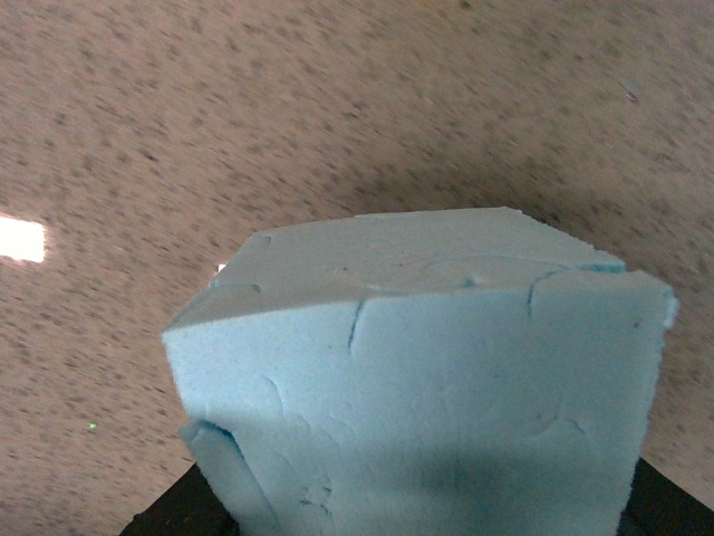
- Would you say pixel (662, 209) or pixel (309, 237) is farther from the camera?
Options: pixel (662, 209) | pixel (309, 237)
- pixel (662, 209)
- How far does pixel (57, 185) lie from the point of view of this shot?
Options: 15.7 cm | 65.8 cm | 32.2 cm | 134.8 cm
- 15.7 cm
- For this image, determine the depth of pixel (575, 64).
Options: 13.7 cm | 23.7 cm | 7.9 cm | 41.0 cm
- 13.7 cm
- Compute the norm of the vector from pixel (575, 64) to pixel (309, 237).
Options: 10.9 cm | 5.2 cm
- 10.9 cm
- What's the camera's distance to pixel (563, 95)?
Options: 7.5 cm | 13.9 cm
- 13.9 cm
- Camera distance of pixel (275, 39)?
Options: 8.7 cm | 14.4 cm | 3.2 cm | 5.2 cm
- 14.4 cm
